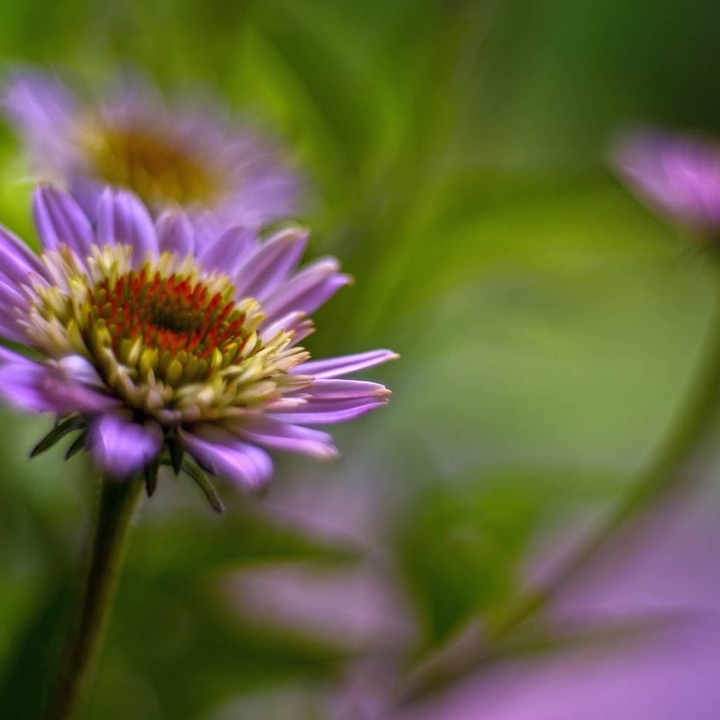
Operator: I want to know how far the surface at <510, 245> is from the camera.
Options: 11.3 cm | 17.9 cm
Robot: 17.9 cm
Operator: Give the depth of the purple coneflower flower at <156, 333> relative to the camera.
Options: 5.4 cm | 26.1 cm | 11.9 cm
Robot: 11.9 cm
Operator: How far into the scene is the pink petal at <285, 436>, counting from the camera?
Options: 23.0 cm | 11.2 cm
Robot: 11.2 cm
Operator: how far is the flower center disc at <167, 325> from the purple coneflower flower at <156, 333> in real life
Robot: 0.4 cm
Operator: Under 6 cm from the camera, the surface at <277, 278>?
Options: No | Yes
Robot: No
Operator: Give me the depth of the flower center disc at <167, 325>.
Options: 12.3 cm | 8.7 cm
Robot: 12.3 cm
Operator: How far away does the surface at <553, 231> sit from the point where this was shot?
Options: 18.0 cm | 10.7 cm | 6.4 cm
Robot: 18.0 cm
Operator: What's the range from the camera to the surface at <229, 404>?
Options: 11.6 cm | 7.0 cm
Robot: 11.6 cm
